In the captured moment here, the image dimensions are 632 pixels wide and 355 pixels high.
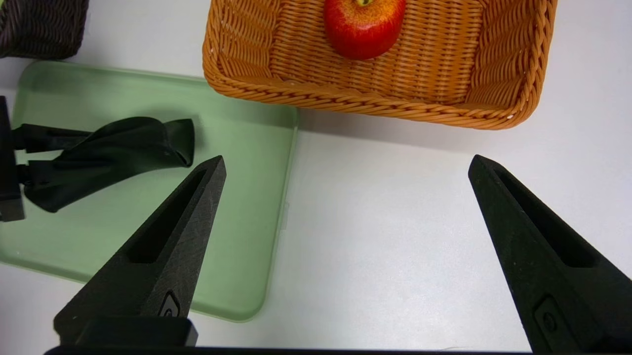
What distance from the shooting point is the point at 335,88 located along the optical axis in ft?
1.123

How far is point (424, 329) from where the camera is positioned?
338mm

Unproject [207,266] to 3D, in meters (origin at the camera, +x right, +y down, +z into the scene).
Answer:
(-0.131, 0.103, 0.375)

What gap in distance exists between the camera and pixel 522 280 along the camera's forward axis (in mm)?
84

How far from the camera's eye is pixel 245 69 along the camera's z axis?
0.330 meters

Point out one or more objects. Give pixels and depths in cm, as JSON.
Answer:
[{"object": "round red apple", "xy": [364, 24], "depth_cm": 28.5}]

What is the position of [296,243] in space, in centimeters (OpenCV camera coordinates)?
(-2.4, 7.3, 36.4)

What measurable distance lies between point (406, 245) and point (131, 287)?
1.036 feet

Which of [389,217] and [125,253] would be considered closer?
[125,253]

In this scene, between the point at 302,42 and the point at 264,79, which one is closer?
the point at 264,79

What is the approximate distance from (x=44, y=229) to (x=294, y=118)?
0.356m

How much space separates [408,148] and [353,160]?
0.062m

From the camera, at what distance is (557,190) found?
33.1 cm

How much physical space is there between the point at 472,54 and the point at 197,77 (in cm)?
31.5

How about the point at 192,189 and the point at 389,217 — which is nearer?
the point at 192,189

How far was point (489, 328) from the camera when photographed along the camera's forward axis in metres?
0.330

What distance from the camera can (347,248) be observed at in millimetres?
355

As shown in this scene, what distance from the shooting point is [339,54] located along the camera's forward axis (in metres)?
0.356
